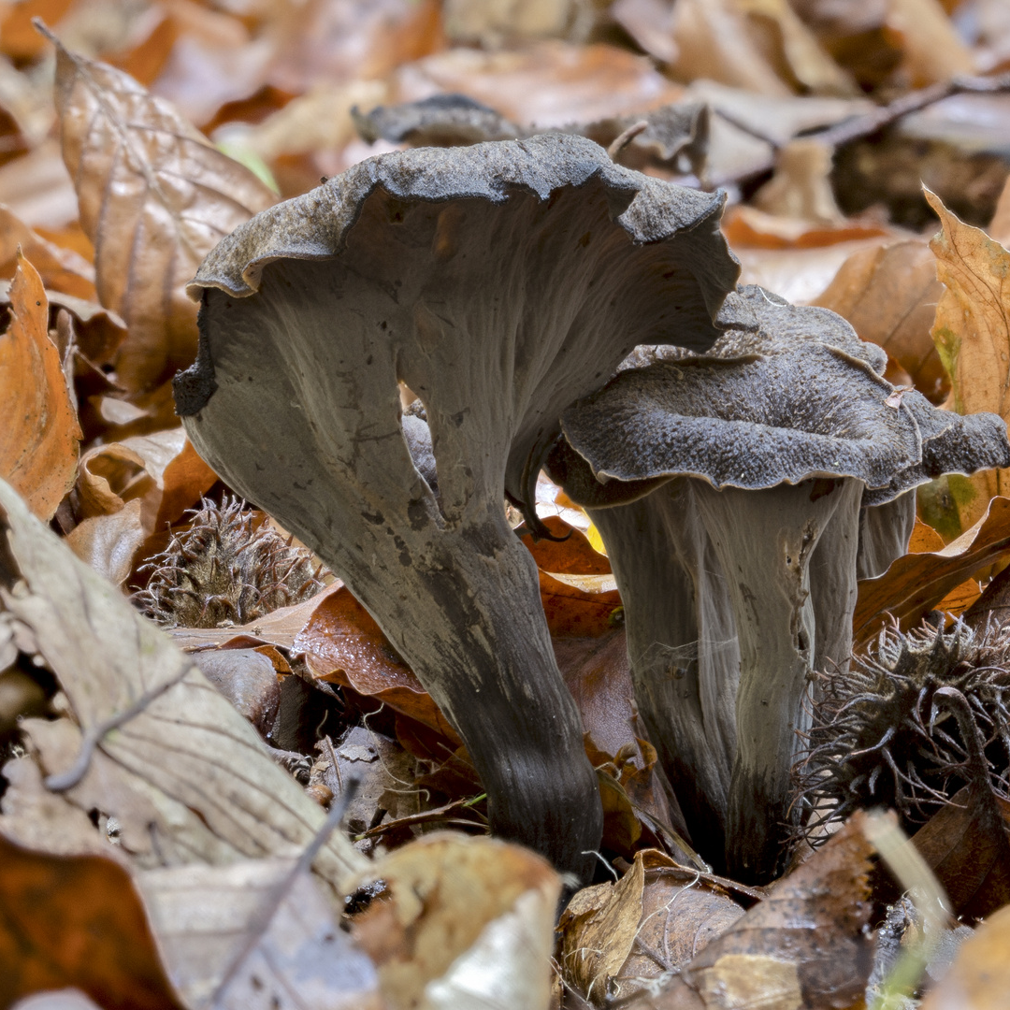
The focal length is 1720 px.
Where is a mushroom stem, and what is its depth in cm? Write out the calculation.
Pixel: (771, 642)
Opposite edges: (756, 878), (780, 484)
Size in the image = sqrt((780 - 756)^2 + (878 - 484)^2) = 395 px
Actual size: about 3.5 cm
Depth = focal length * actual size / size in the image = 1720 * 3.5 / 395 = 15.2 cm
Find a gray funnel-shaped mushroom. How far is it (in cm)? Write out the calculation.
Pixel: (490, 397)
Opposite edges: (442, 149), (497, 833)
Size in the image = sqrt((497 - 442)^2 + (833 - 149)^2) = 686 px
Actual size: about 5.8 cm
Depth = focal length * actual size / size in the image = 1720 * 5.8 / 686 = 14.5 cm
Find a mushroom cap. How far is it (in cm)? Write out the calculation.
Pixel: (487, 270)
Opposite edges: (201, 266), (733, 270)
Size in the image = sqrt((733 - 201)^2 + (270 - 266)^2) = 532 px
Actual size: about 4.2 cm
Depth = focal length * actual size / size in the image = 1720 * 4.2 / 532 = 13.6 cm
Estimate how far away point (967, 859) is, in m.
0.14
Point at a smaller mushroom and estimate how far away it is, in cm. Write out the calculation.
Pixel: (748, 538)
Opposite edges: (698, 843), (785, 302)
Size in the image = sqrt((785 - 698)^2 + (843 - 302)^2) = 548 px
Actual size: about 4.9 cm
Depth = focal length * actual size / size in the image = 1720 * 4.9 / 548 = 15.4 cm
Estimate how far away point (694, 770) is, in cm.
17.0
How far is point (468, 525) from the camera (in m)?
0.15
